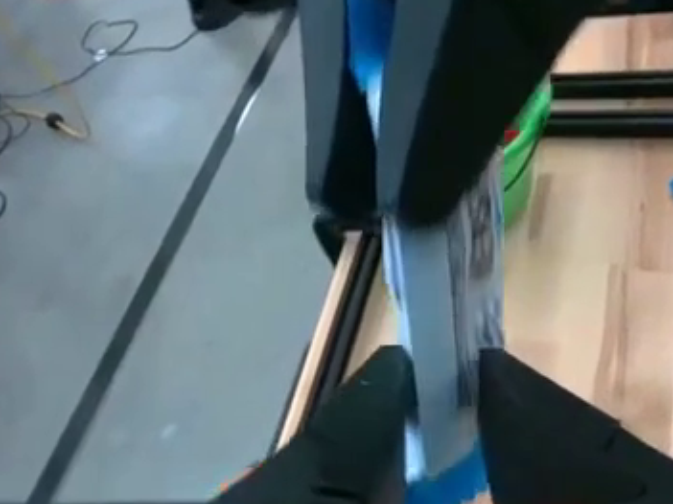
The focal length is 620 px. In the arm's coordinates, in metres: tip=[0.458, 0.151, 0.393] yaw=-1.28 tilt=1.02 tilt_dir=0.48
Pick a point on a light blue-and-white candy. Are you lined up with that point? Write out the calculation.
Light blue-and-white candy: pixel (443, 280)
Spot straight below the gripper: (444, 374)
Error right in the image ≈ 0.004 m
Error up in the image ≈ 0.006 m
Image right, in the arm's axes = (cos(yaw), sin(yaw)) = (cos(-1.28), sin(-1.28)) = (0.287, -0.958)
Image up, in the arm's axes = (-sin(yaw), cos(yaw)) = (0.958, 0.287)
Move = error right × image right + error up × image up = 0.004 × (0.287, -0.958) + 0.006 × (0.958, 0.287) = (0.007, -0.002) m
New position = tip + move = (0.458, 0.151) + (0.007, -0.002) = (0.465, 0.149) m
Length of the move = √(0.007² + (-0.002)²) = 0.007 m
Lined up (within 0.02 m)? 0.007 < 0.02, so yes
